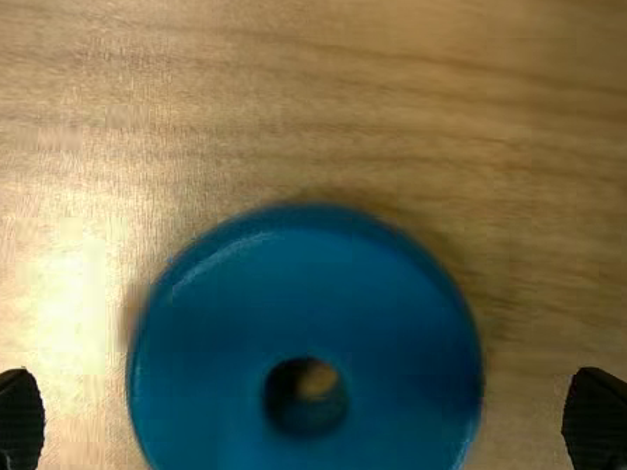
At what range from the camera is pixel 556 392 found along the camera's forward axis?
11.7 cm

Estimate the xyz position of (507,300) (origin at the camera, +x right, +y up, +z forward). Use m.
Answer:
(0.039, -0.013, 0.113)

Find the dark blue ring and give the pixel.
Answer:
(215, 334)

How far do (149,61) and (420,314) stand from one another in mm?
70

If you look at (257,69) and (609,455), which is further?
(257,69)

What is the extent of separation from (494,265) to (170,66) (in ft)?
0.25

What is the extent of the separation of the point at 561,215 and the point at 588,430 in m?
0.04

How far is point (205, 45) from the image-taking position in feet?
0.34

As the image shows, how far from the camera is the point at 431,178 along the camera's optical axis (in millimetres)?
109

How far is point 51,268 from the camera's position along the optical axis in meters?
0.11

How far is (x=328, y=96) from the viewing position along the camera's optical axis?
0.11 meters

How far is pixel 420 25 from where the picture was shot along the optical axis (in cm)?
10.3

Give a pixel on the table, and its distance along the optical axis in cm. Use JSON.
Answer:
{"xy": [488, 69], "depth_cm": 10.5}

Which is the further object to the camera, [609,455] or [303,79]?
[303,79]

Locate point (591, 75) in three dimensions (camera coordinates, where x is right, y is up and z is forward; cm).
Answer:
(5.4, 3.1, 10.5)

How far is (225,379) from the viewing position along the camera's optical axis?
0.317 ft

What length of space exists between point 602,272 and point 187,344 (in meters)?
0.08

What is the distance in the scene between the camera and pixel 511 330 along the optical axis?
0.375ft
